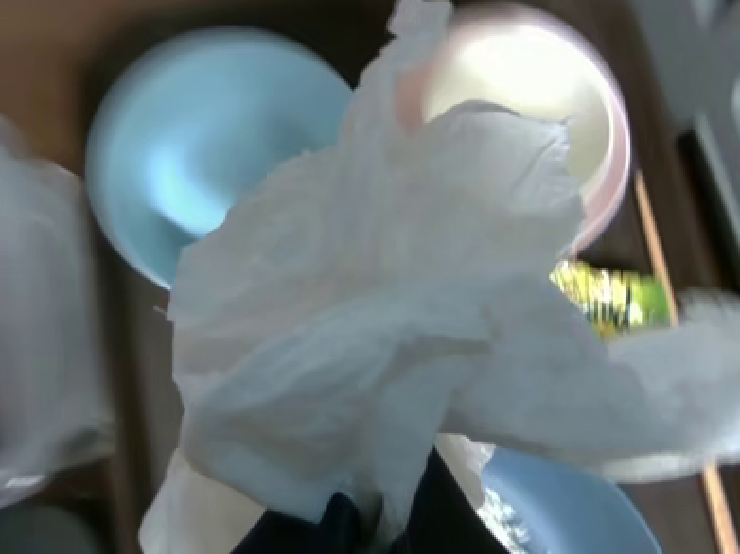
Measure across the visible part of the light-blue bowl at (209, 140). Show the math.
Physical size: about 11.5 cm
Edges: (99, 220), (297, 44)
Size in the image = sqrt((297 - 99)^2 + (220 - 44)^2) = 265 px
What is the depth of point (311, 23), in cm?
33.7
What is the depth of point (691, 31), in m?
0.309
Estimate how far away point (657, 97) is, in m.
0.339
